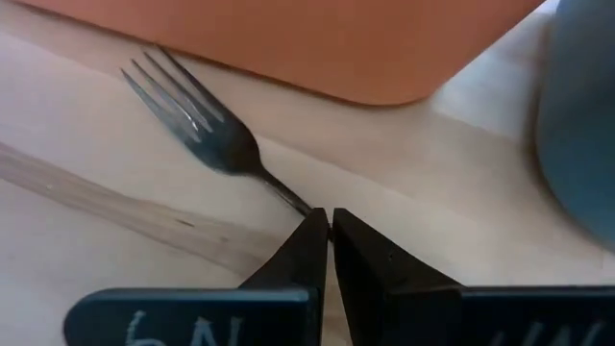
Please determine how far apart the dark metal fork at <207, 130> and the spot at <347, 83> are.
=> 0.061 m
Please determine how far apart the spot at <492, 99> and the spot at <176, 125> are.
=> 0.144 m
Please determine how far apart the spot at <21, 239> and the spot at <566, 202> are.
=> 0.209 m
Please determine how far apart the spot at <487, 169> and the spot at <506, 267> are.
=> 0.041 m
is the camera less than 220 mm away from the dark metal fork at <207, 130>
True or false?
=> true
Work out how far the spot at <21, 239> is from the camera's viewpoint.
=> 0.113 m
